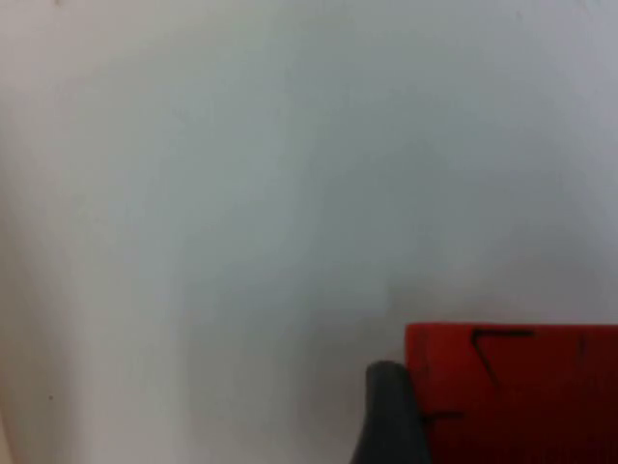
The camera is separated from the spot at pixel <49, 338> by 0.181 meters.
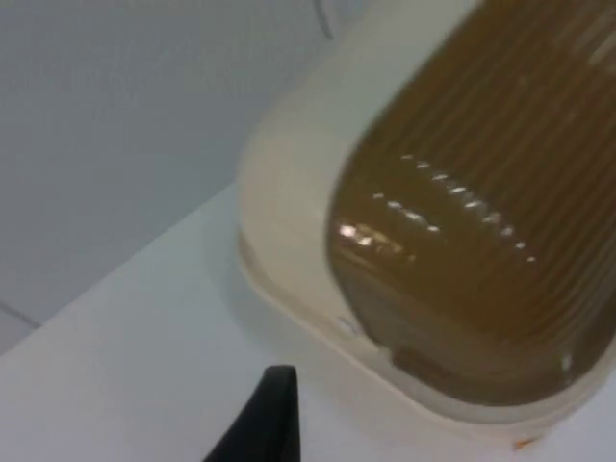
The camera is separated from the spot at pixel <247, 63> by 0.542 meters.
